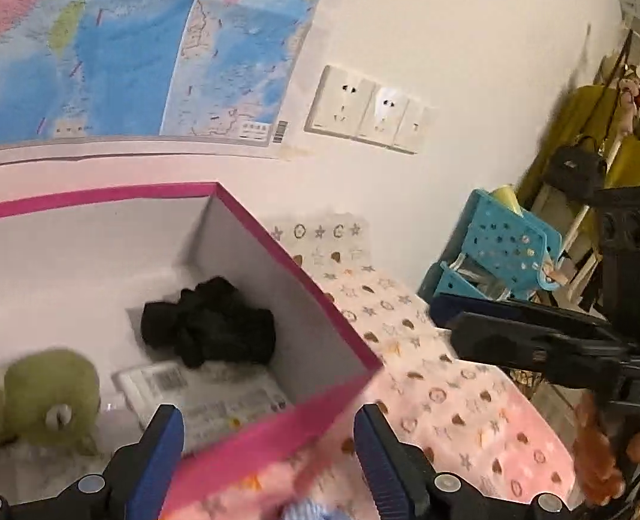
The range from the camera to the pink-rimmed box at (x=308, y=289) is 28.0 centimeters.
Subtracting the depth of point (x=80, y=165) from that of point (x=404, y=201) gives 39.7 centimeters.
Looking at the white labelled packet at (x=202, y=395) and point (x=87, y=440), the one further back is the white labelled packet at (x=202, y=395).
Comparing point (x=442, y=203) and point (x=153, y=28), the smaller distance from the camera belongs to point (x=153, y=28).
Looking through the camera, point (x=575, y=200) is about 94.8 centimeters away.
The pink-rimmed box at (x=308, y=289) and point (x=153, y=28) sit about 26.0 centimeters from each other.
The distance between the lens and point (x=570, y=195) is 93.6 centimeters.
